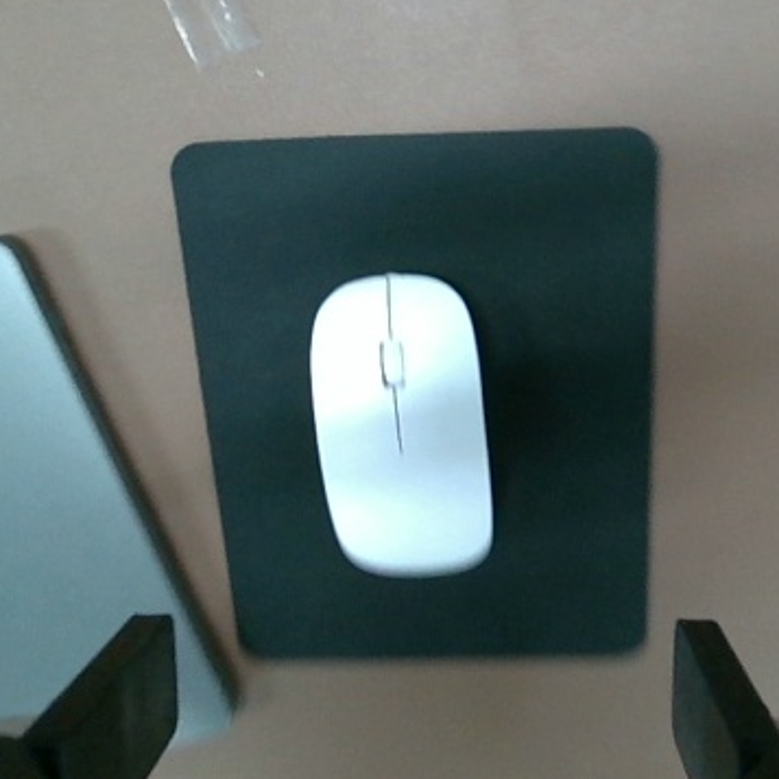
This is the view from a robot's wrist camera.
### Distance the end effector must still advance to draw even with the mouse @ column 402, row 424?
12.6 centimeters

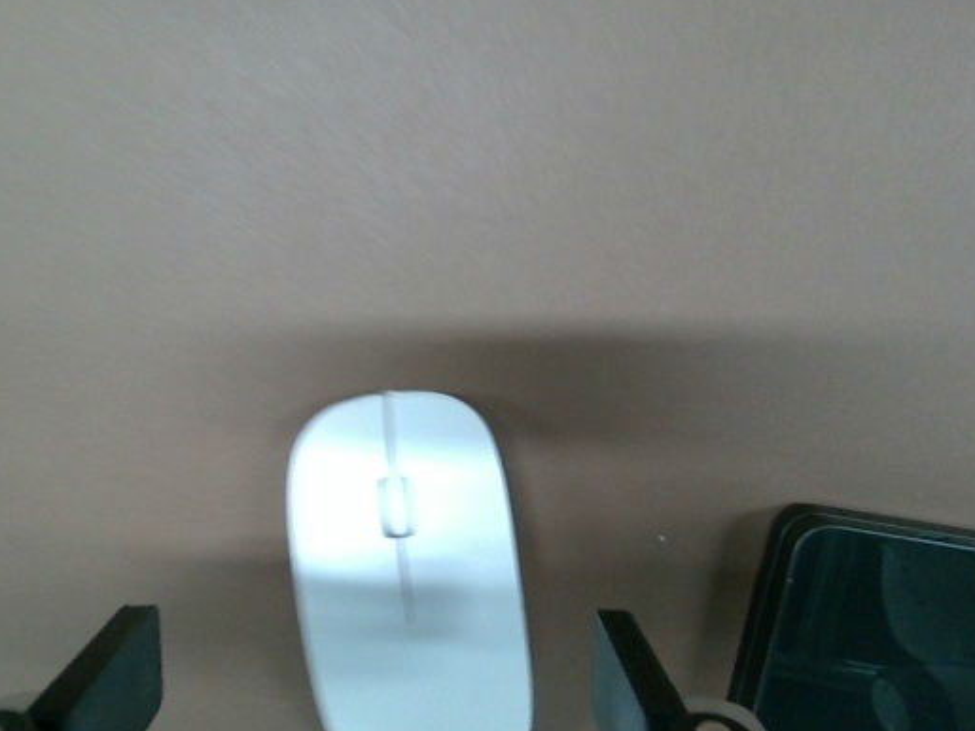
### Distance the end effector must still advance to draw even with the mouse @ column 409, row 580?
3.0 centimeters

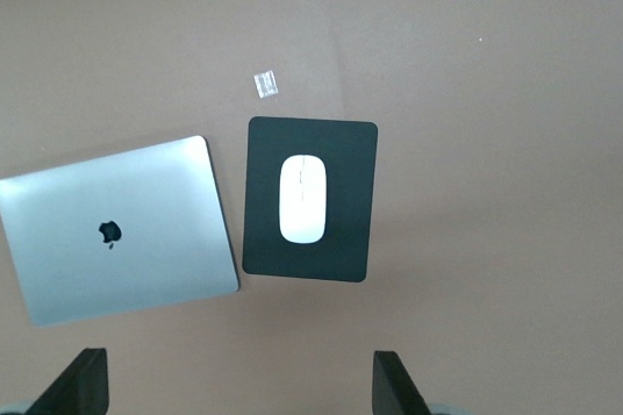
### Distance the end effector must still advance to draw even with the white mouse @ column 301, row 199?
42.1 centimeters

